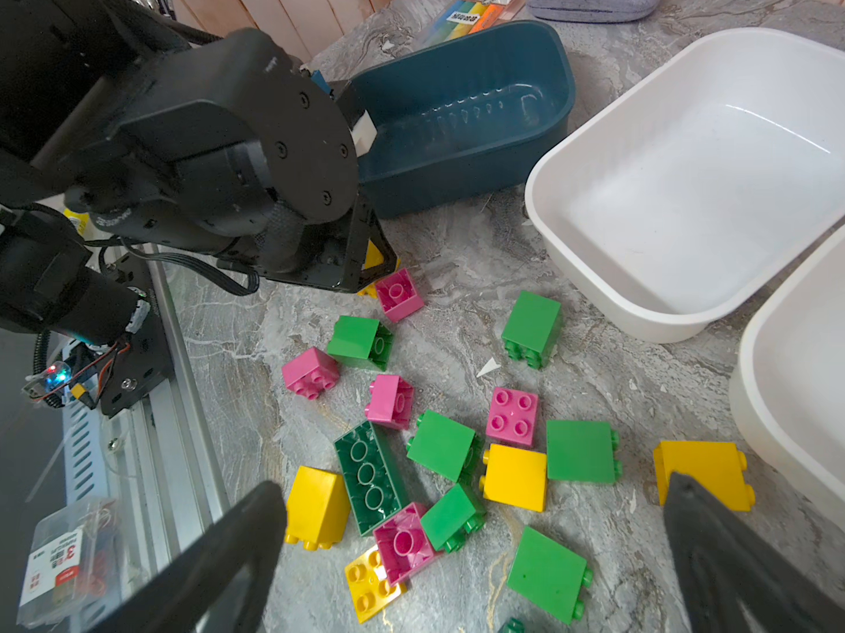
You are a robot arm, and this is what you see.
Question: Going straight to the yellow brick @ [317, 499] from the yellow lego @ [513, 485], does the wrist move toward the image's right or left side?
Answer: left

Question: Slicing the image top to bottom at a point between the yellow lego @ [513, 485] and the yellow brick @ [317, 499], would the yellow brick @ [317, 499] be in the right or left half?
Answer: left

